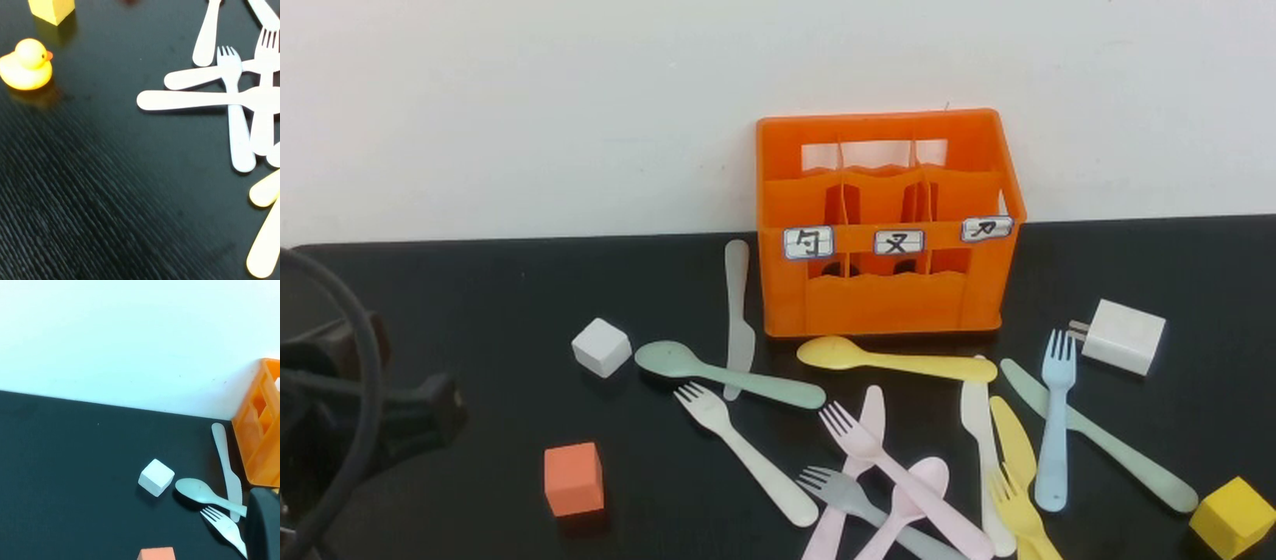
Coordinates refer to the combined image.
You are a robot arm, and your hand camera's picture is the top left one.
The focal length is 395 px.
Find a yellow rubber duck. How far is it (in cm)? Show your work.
Location: (25, 64)
Opposite edges: (7, 84), (47, 51)
Apparent span = √((47 − 7)² + (84 − 51)²) = 52 px
Physical span ≈ 5.0 cm
Distance = focal length × physical span / apparent span = 395 × 5.0 / 52 = 38.0 cm
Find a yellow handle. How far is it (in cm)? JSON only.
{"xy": [277, 228], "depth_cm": 33.2}
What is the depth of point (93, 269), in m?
0.313
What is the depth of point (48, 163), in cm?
35.6
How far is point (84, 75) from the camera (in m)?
0.408
